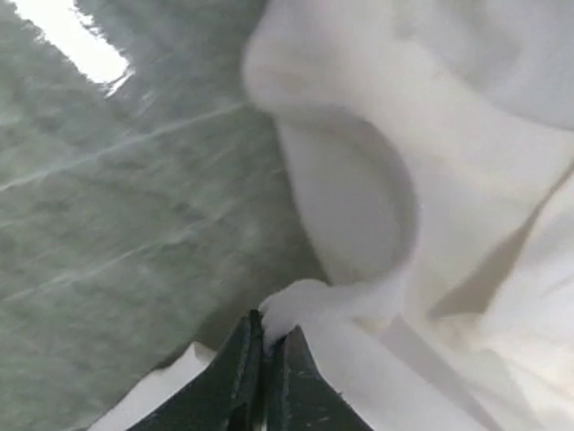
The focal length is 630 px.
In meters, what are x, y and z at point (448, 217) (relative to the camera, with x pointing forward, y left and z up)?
(0.209, -0.054, -0.001)

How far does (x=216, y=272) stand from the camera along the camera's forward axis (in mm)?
217

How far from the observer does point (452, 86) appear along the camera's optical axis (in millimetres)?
191

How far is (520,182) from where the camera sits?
0.21 metres

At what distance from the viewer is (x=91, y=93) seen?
18.5 cm

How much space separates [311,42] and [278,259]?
74 mm

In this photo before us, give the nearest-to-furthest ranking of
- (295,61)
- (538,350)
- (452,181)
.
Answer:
(295,61) < (452,181) < (538,350)

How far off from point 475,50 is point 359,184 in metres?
0.05

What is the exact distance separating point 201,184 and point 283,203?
2.7 cm

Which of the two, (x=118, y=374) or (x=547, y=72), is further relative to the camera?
(x=118, y=374)

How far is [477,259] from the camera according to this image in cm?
21.8

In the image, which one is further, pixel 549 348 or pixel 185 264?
pixel 549 348

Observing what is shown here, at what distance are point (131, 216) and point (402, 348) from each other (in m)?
0.11

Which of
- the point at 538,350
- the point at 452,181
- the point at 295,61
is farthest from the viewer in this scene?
the point at 538,350

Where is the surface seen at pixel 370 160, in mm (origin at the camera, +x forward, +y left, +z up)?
(196, -26, 17)

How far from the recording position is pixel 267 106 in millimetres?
189

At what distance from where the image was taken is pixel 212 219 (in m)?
0.21

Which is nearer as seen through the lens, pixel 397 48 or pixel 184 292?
pixel 397 48

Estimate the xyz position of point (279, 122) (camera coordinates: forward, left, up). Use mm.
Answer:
(193, 2, 28)

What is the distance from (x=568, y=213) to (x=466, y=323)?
53 millimetres

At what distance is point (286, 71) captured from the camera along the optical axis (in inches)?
7.25

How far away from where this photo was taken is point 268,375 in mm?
108

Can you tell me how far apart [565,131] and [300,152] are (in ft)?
0.28
